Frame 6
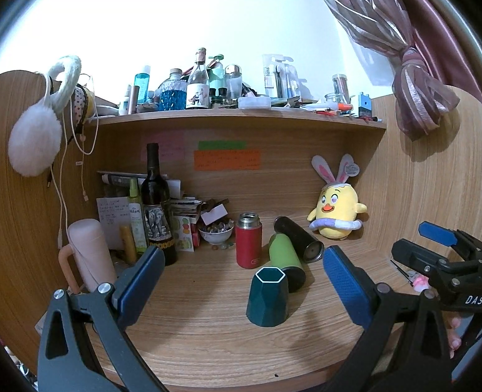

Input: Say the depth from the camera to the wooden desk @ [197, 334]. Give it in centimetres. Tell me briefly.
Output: Roughly 24.3cm from the viewpoint.
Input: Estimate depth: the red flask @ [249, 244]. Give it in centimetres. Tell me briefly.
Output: I'd say 42.1cm.
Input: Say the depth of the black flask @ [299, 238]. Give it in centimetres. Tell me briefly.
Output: About 47.3cm from the camera.
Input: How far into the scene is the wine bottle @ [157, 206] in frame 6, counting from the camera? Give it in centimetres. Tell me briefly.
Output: Around 39.8cm.
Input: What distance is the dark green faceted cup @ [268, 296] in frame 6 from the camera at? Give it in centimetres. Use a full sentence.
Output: The dark green faceted cup @ [268, 296] in frame 6 sits about 25.3cm away.
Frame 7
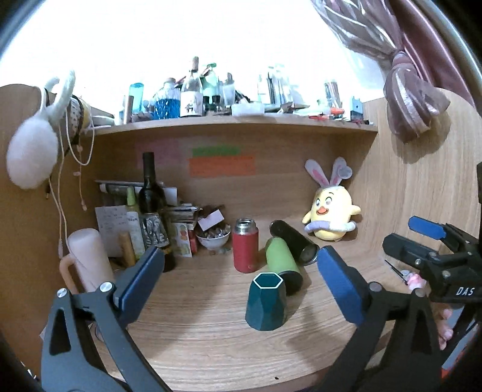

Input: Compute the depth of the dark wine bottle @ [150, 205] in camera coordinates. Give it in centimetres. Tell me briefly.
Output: Roughly 38.2cm.
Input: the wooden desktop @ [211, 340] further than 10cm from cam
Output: yes
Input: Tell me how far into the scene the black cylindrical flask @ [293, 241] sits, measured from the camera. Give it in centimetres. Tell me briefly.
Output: Close to 46.9cm.
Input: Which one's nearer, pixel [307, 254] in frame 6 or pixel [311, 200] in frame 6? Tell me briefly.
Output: The closer one is pixel [307, 254] in frame 6.
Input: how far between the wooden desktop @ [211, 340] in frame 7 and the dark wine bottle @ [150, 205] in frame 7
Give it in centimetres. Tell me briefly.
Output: Estimated: 30.6cm.
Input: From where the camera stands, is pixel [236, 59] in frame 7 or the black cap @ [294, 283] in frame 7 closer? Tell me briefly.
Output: Going with the black cap @ [294, 283] in frame 7.
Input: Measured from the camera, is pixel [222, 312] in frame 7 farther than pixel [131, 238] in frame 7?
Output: no
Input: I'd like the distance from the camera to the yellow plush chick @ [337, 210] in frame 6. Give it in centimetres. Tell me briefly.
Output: Depth: 51.8cm.
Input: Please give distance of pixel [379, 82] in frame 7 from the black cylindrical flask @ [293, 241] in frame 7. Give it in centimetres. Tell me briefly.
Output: The distance is about 60.9cm.
